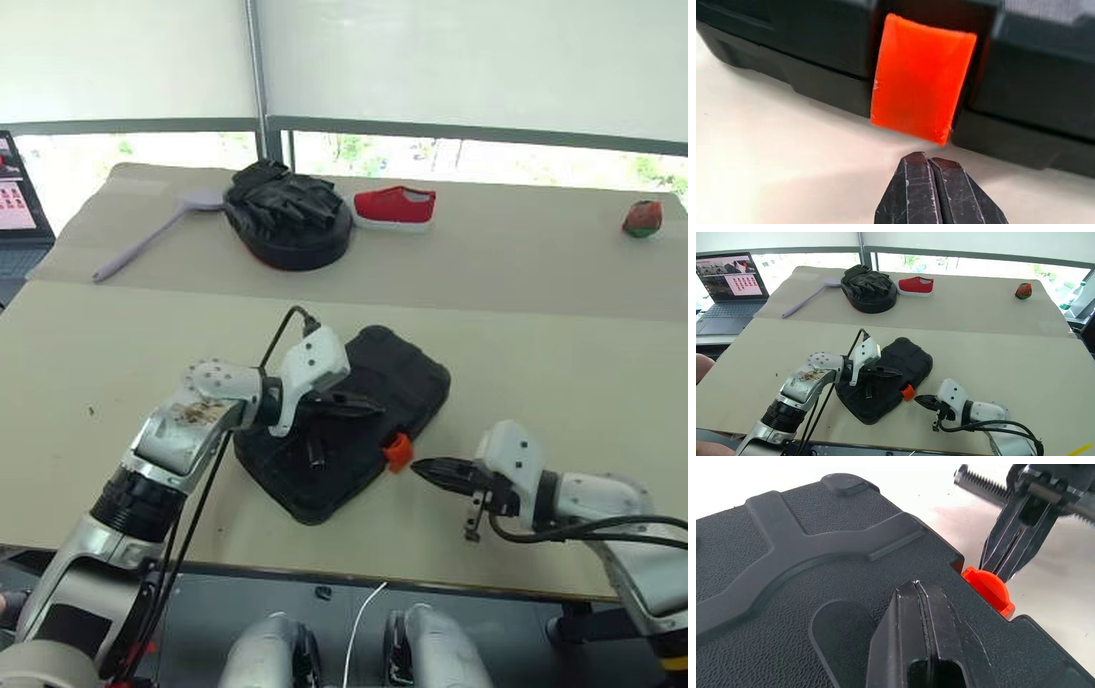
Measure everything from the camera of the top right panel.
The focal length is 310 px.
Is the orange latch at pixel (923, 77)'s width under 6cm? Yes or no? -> yes
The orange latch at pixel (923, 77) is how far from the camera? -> Around 9.0cm.
